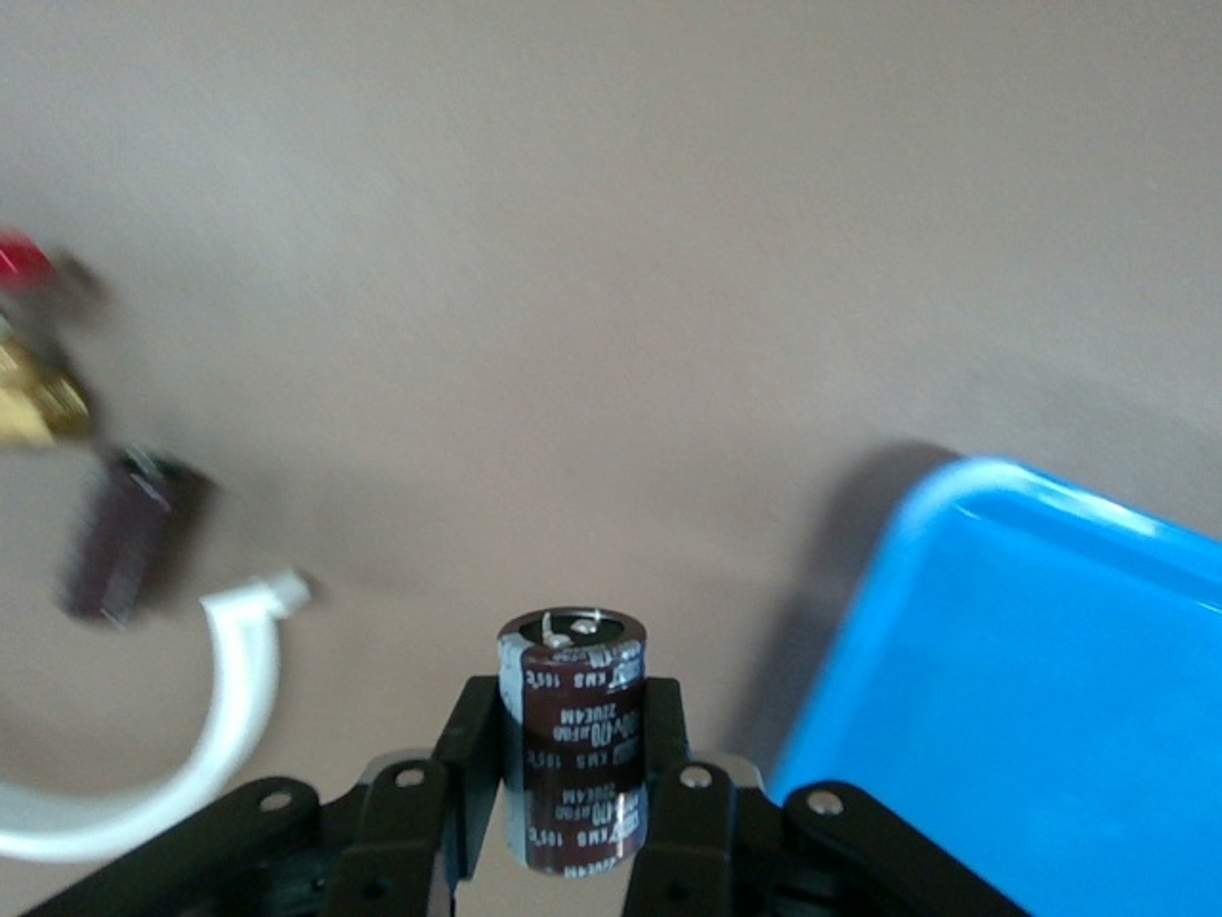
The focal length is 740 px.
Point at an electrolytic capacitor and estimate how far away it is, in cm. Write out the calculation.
Pixel: (573, 738)
Edge pixels: (572, 608), (572, 877)
Size in the image = 877 − 608 = 269 px
True size ≈ 5.2 cm
Distance = focal length × true size ÷ size in the image = 740 × 5.2 ÷ 269 = 14.3 cm
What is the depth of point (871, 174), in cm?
27.9
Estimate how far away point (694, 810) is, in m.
0.11
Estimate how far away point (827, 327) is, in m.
0.29
